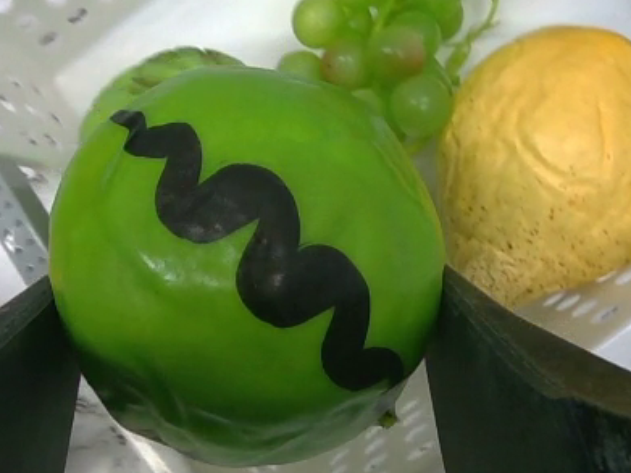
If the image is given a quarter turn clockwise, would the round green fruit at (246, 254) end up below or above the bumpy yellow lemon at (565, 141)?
above

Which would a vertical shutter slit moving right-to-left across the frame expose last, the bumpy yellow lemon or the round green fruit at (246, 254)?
the round green fruit

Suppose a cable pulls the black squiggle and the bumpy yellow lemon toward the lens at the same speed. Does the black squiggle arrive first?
yes

